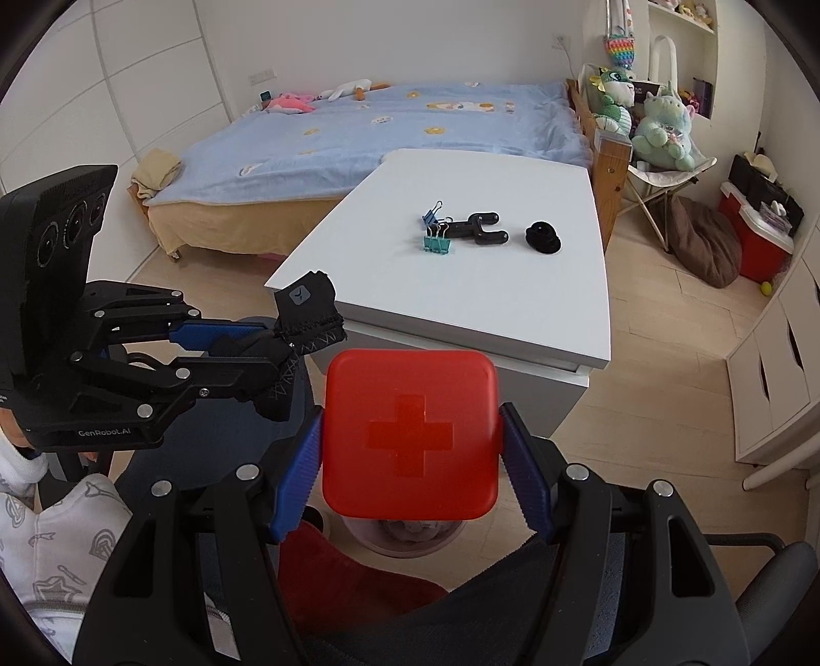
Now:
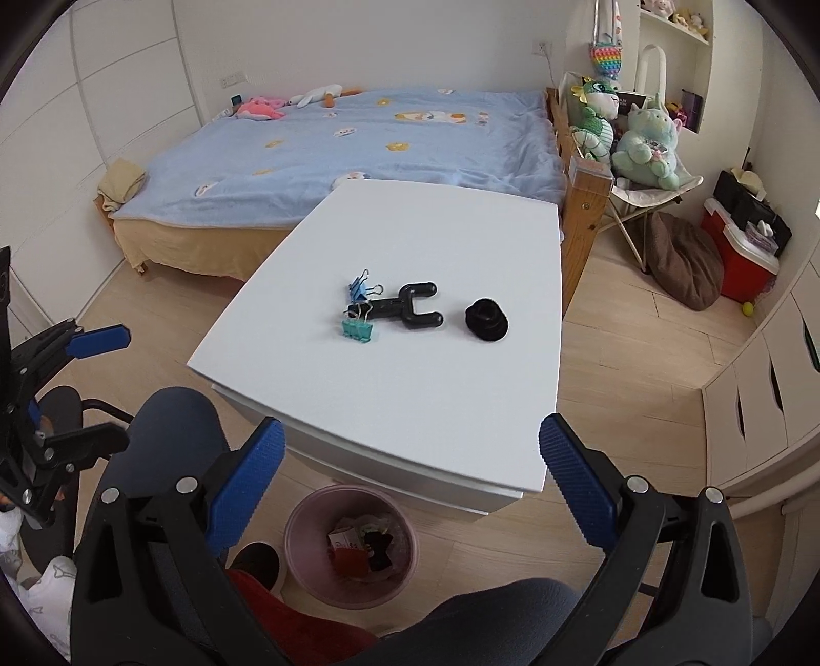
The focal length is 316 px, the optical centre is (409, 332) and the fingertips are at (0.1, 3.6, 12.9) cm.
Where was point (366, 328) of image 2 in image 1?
[445, 242]
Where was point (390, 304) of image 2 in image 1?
[463, 225]
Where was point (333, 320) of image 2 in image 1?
[412, 241]
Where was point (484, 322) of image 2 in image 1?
[543, 237]
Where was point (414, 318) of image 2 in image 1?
[484, 235]
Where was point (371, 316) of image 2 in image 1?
[447, 235]
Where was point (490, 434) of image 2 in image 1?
[561, 317]
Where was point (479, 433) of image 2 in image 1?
[552, 316]
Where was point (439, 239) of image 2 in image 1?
[493, 187]
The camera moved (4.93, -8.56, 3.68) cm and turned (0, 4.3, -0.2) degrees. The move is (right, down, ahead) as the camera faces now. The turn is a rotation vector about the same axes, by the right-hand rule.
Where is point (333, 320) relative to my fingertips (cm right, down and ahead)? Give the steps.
Same point in image 1: (412, 241)
Lens distortion: small
Without the rotation = (412, 241) rotated by (0, -4.3, 0.2) degrees = (389, 241)
Shift in y = 241 - 320 = -79 px
Pixels from centre = 241 - 332 = -91 px
Depth = (focal length * move down - pixels from centre * move ahead) / shift = (316 * (-8.56) - (-91) * 3.68) / (-79) = (-2704.96 - (-334.88)) / (-79) = -2370.08 / (-79) = 30.0 cm
Right of the camera = (x - centre x) * depth / focal length = (333 - 409) * 30.0 / 316 = -7.2 cm
Down from the camera = (y - centre y) * depth / focal length = (320 - 332) * 30.0 / 316 = -1.1 cm
From the fingertips = (right, down, depth) - fingertips = (-7.2, -1.1, 30.0) - (0.1, 3.6, 12.9) = (-7.3, -4.7, 17.1) cm
If I closed now, would that point be between the fingertips? no
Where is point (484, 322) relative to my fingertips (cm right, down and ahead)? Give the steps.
Same point in image 1: (543, 237)
Lens distortion: too large to triangulate
Depth: about 25.8 cm
Right of the camera = (x - centre x) * depth / focal length = (484 - 409) * 25.8 / 316 = 6.1 cm
Down from the camera = (y - centre y) * depth / focal length = (322 - 332) * 25.8 / 316 = -0.8 cm
From the fingertips = (right, down, depth) - fingertips = (6.1, -0.8, 25.8) - (0.1, 3.6, 12.9) = (6.0, -4.4, 12.9) cm
If I closed now, would that point be between the fingertips? no
